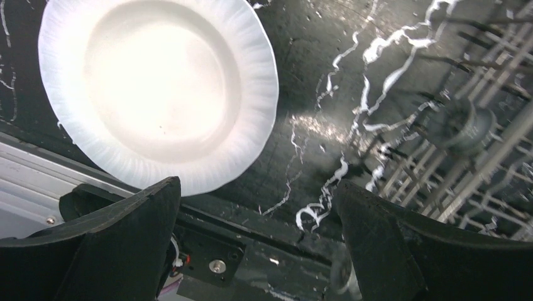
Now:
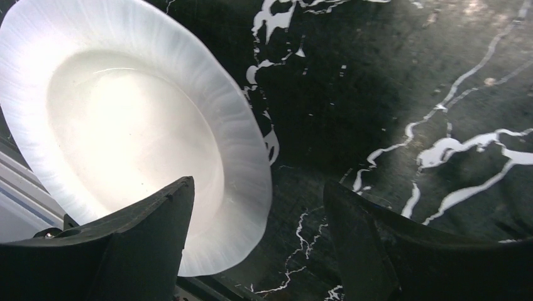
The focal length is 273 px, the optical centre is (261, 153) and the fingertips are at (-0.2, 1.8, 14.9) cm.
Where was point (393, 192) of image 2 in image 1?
[353, 86]
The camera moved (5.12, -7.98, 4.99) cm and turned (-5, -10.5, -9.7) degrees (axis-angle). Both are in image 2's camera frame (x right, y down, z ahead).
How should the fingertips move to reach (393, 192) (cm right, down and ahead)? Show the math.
In image 1: (353, 86)
Lens distortion: small
With the camera's turn undone = (353, 86) rotated by (5, 10.5, 9.7) degrees = (430, 76)
Shift in y = 76 - 192 = -116 px
Pixels from centre = 76 - 153 = -77 px
Depth = (focal length * move down - pixels from centre * move ahead) / shift = (273 * (-7.98) - (-77) * 4.99) / (-116) = (-2178.54 - (-384.23)) / (-116) = -1794.31 / (-116) = 15.5 cm
Right of the camera = (x - centre x) * depth / focal length = (393 - 261) * 15.5 / 273 = 7.5 cm
Down from the camera = (y - centre y) * depth / focal length = (192 - 153) * 15.5 / 273 = 2.2 cm
From the fingertips = (right, down, depth) - fingertips = (7.5, 2.2, 15.5) - (-0.2, 1.8, 14.9) = (7.7, 0.4, 0.6) cm
If I closed now, would that point be between the fingertips? no
